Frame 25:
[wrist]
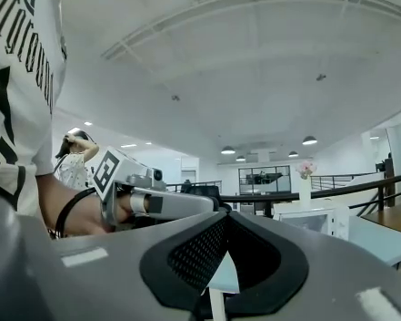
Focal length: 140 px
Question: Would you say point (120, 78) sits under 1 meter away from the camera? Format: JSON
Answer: {"value": false}

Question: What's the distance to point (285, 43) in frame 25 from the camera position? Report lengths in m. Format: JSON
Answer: {"value_m": 1.70}

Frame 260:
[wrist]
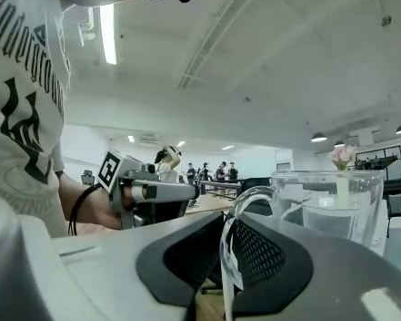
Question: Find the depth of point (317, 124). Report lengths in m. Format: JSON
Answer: {"value_m": 4.39}

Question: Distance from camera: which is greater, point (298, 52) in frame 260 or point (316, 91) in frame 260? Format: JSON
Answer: {"value": "point (316, 91) in frame 260"}

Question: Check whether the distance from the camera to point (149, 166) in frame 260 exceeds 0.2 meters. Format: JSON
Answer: {"value": true}

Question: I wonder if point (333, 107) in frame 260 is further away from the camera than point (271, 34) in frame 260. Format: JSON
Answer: {"value": true}

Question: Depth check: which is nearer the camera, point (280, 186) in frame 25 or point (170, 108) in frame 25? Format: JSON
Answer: {"value": "point (170, 108) in frame 25"}

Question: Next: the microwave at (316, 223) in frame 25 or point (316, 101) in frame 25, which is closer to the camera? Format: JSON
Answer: {"value": "microwave at (316, 223) in frame 25"}

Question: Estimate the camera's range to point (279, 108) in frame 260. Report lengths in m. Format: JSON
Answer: {"value_m": 4.02}

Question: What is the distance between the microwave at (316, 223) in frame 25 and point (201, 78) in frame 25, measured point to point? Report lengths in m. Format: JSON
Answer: {"value_m": 3.47}

